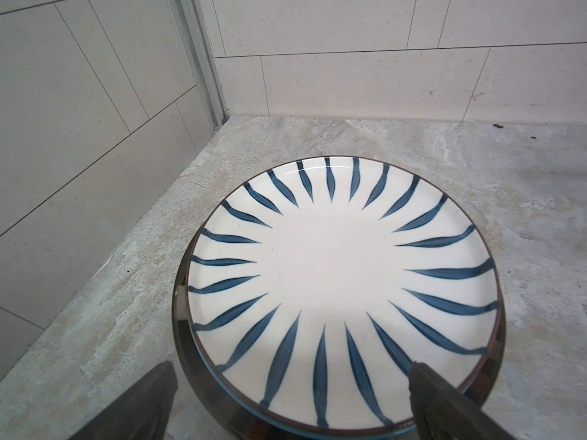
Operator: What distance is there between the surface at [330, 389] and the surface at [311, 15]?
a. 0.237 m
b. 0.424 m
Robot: b. 0.424 m
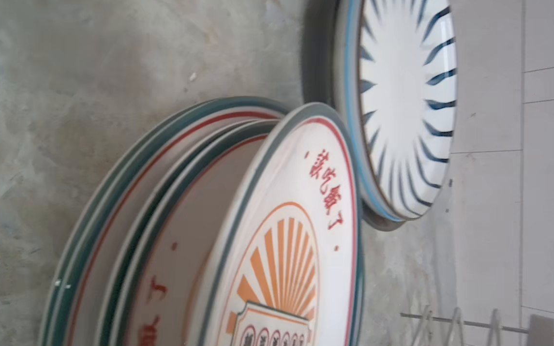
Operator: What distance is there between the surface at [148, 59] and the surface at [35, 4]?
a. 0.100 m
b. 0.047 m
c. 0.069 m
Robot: b. 0.047 m
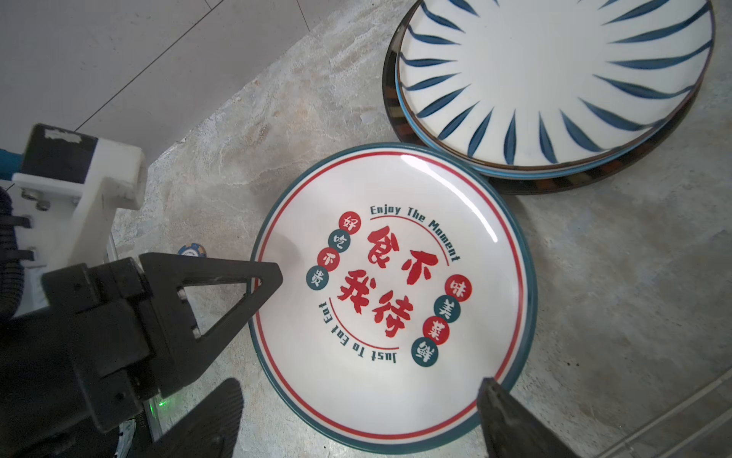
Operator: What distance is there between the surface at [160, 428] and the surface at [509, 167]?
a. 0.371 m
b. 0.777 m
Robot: a. 0.371 m
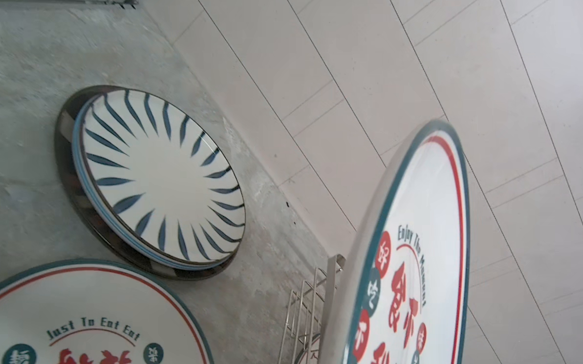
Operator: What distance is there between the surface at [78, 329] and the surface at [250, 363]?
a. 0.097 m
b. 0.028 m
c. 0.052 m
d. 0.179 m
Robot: d. 0.179 m
